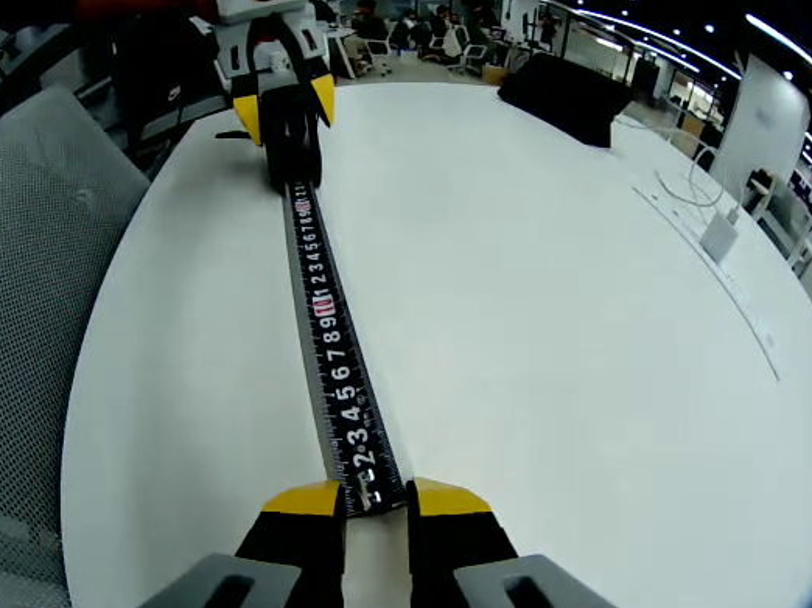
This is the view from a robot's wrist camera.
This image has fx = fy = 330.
(1) Am I right that the black numbered metal blade is wider than 5 centimeters? Answer yes or no.
Solution: No
(2) Please report the distance between the lens and the black numbered metal blade.
Solution: 13.0 centimeters
